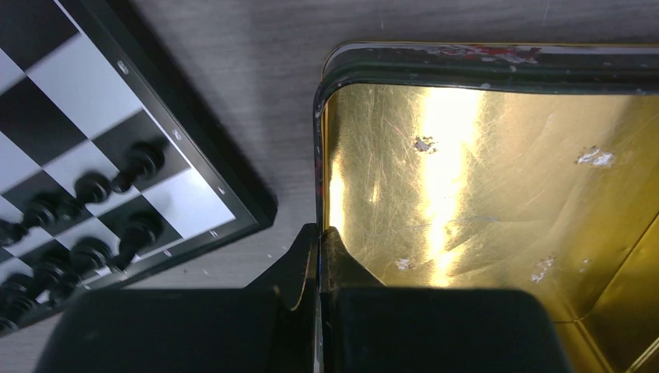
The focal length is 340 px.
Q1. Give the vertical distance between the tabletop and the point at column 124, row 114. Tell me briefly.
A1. Its height is 0.016 meters.

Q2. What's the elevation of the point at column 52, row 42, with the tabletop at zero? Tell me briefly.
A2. Its height is 0.016 meters.

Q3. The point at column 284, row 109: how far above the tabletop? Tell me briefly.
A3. Its height is 0.000 meters.

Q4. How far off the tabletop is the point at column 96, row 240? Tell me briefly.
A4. Its height is 0.018 meters.

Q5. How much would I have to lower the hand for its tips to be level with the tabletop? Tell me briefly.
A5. The tips are 0.032 meters up.

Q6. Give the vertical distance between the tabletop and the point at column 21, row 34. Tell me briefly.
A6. Its height is 0.016 meters.

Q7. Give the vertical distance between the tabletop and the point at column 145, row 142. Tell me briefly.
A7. Its height is 0.016 meters.

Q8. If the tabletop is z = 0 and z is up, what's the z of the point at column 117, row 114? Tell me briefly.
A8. It's 0.016 meters up.

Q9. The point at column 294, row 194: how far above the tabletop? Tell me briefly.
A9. It's 0.000 meters up.

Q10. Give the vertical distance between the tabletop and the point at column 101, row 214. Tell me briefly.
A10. It's 0.017 meters up.

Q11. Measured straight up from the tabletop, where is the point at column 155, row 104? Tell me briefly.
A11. It's 0.016 meters up.

